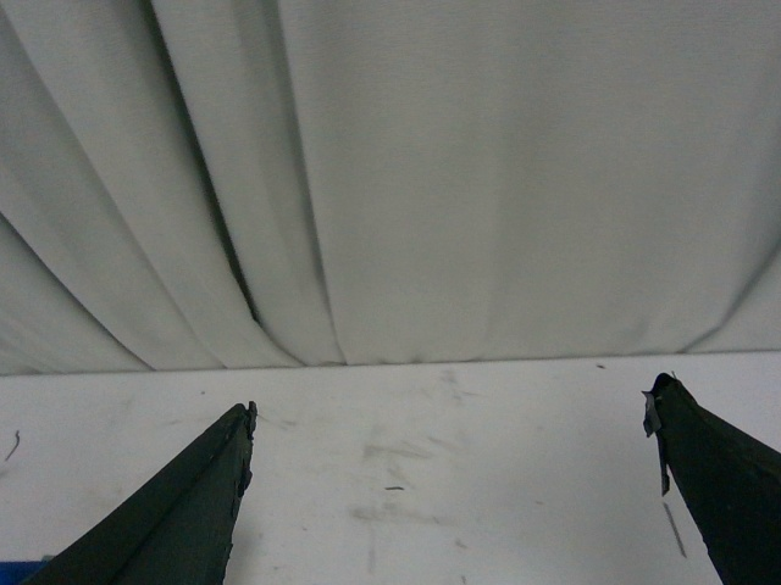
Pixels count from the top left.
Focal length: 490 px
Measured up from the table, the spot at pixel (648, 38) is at 12 inches.
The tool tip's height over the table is 12 inches.
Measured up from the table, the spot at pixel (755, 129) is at 10 inches.
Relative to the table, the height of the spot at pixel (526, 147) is 10 inches.
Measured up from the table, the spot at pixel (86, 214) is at 9 inches.
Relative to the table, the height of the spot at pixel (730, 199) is 8 inches.
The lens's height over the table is 15 inches.
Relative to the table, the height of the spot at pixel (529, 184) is 9 inches.
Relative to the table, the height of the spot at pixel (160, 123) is 11 inches.
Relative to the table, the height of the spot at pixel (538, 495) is 0 inches.
